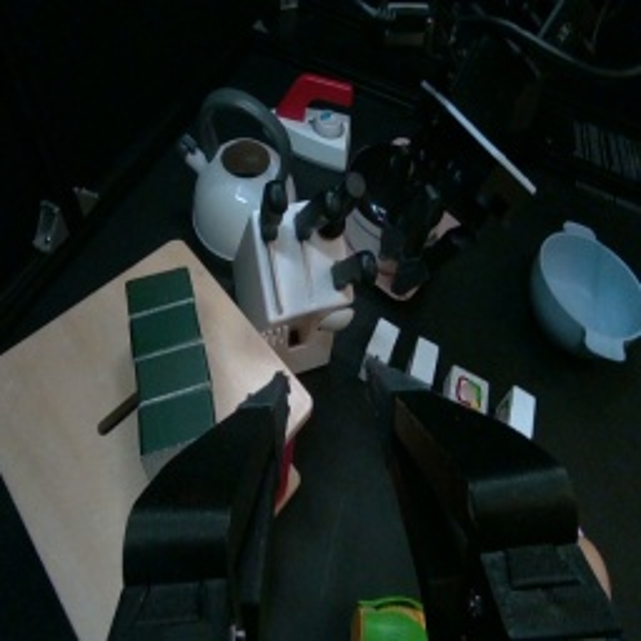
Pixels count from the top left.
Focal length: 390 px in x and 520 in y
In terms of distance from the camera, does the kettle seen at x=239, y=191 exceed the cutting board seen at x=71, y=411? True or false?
True.

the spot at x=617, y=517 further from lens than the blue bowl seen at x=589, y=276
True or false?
False.

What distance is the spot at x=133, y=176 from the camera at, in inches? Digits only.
18.6

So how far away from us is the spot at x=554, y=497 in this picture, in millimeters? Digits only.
72

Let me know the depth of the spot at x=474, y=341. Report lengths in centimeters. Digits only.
44.4

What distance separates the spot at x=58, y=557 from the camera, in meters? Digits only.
0.198

